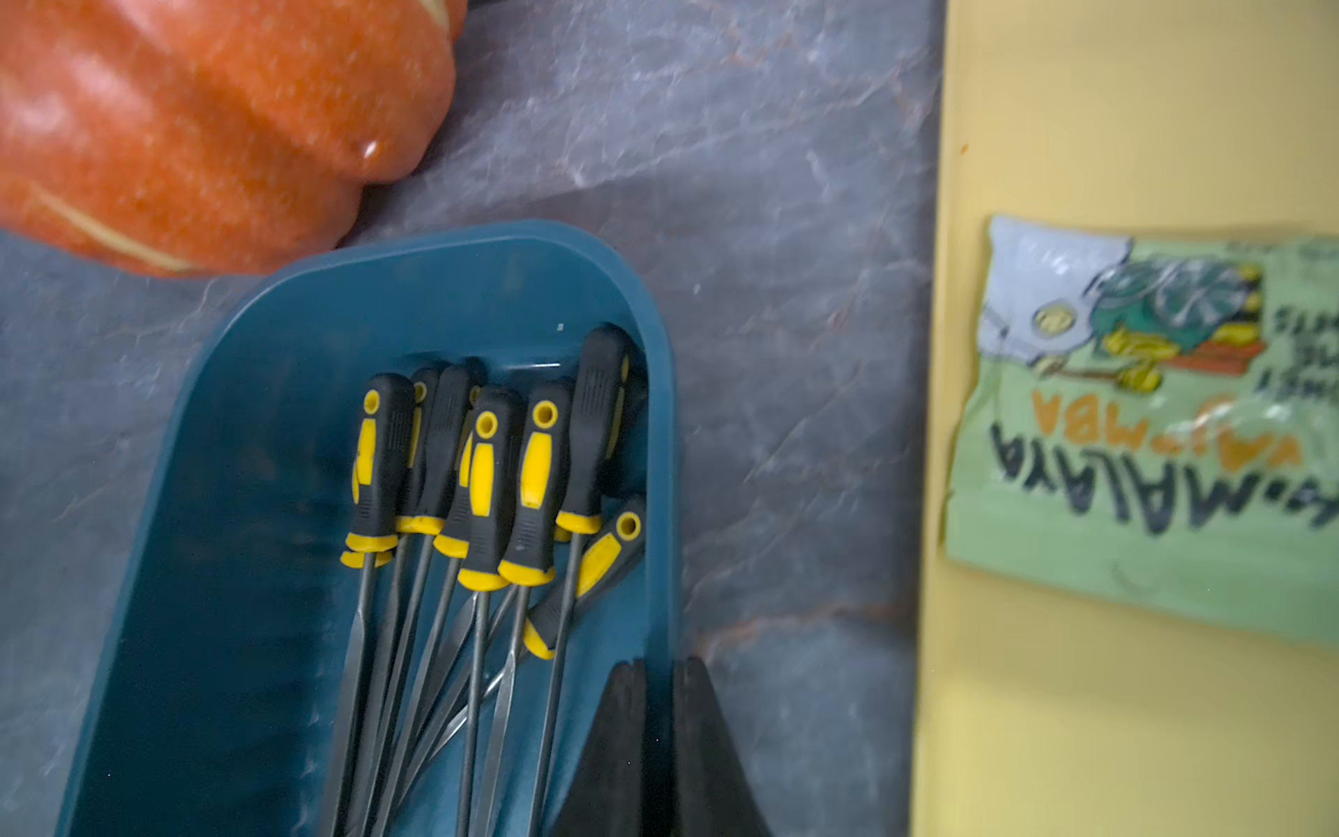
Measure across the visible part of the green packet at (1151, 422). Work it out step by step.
Real size ≈ 9.2 cm
Endpoints: (1140, 604), (1164, 240)
Size in pixels = √((1164 − 1140)² + (604 − 240)²) = 365 px
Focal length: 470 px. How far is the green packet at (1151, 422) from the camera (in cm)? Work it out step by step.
Distance from the camera = focal length × real size / size in pixels = 470 × 9.2 / 365 = 11.8 cm
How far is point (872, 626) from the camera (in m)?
0.140
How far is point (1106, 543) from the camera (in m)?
0.123
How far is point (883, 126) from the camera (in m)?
0.177
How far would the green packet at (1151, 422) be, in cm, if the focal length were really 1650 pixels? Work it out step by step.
Distance from the camera = focal length × real size / size in pixels = 1650 × 9.2 / 365 = 41.6 cm
